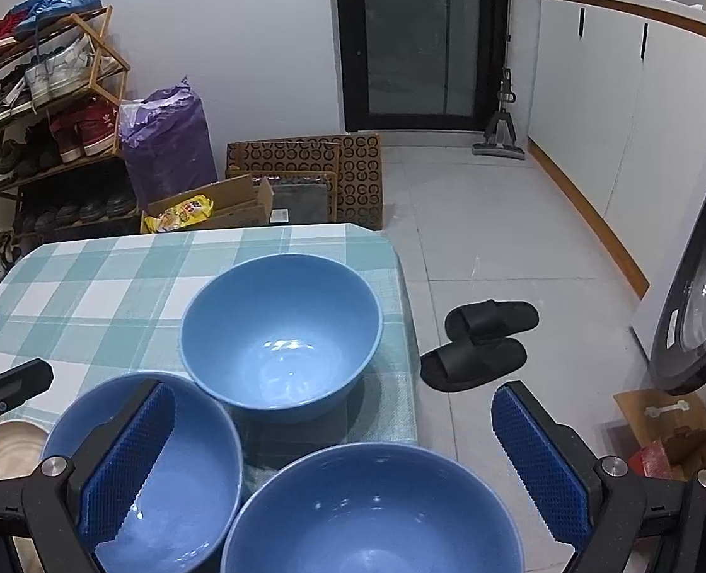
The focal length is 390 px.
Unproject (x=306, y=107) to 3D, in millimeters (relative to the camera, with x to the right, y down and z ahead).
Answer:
(-141, -553, 1098)

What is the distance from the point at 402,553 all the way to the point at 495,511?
0.09m

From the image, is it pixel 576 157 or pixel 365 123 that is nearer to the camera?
pixel 576 157

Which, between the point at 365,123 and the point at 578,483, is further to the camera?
the point at 365,123

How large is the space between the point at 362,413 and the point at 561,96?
163.9 cm

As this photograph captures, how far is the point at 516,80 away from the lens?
61.87 inches

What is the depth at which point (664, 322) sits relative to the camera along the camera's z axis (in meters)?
0.62

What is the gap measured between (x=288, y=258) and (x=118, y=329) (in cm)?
24.6

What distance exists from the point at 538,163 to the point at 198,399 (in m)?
1.93

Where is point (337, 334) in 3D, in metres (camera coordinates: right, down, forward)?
(-0.015, 0.046, 0.370)

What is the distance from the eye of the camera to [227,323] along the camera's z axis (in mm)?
355

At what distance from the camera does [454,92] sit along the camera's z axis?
167.9 cm

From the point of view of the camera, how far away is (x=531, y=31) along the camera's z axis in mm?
1386

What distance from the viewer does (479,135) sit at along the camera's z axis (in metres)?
1.79

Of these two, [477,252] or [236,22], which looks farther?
[477,252]

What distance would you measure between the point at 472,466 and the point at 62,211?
1.41m

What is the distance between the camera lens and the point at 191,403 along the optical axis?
0.26 metres

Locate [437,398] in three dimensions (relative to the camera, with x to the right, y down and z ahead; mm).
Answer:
(192, 256, 841)

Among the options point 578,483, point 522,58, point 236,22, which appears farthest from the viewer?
point 522,58

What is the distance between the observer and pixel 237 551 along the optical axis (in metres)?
0.18

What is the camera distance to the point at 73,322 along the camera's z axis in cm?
42.2

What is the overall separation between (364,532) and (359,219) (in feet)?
3.58

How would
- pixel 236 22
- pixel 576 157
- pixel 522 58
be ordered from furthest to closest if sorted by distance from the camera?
pixel 522 58 > pixel 576 157 > pixel 236 22
